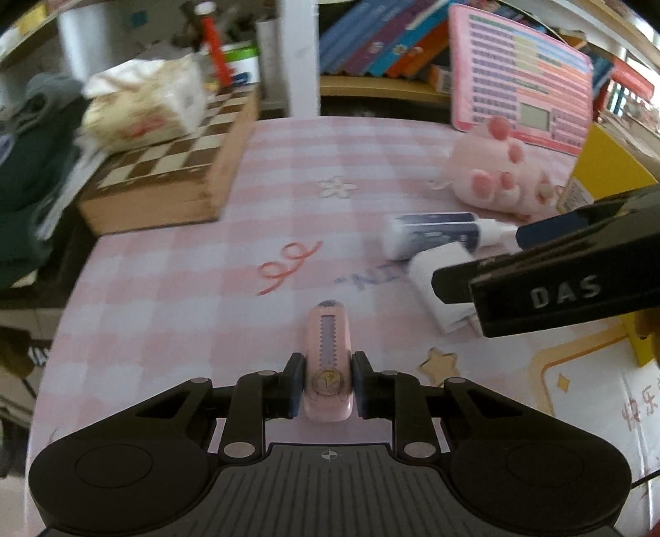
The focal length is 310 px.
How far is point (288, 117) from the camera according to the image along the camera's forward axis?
393mm

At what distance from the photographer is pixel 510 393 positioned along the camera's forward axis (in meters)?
0.162

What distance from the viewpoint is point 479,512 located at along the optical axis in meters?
0.039

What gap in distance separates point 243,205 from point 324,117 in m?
0.223

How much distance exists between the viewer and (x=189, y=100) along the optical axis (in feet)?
0.821

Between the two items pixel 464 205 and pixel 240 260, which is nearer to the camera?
pixel 240 260

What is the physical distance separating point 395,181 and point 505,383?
213 millimetres

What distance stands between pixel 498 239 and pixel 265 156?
0.257m

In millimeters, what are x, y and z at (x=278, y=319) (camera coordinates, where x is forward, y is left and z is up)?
(196, 34, -22)

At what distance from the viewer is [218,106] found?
1.051 feet

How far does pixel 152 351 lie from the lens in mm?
178

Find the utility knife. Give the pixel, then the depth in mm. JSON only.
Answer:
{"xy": [328, 363], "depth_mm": 136}

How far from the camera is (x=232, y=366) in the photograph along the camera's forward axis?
0.175 meters

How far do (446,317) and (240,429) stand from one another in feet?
0.490

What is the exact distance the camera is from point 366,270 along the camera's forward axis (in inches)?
8.69

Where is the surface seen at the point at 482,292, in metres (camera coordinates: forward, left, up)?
(0.086, -0.046, -0.002)

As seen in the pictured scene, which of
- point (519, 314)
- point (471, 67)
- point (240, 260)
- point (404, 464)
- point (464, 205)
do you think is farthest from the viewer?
point (471, 67)

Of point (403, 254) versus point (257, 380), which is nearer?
point (257, 380)
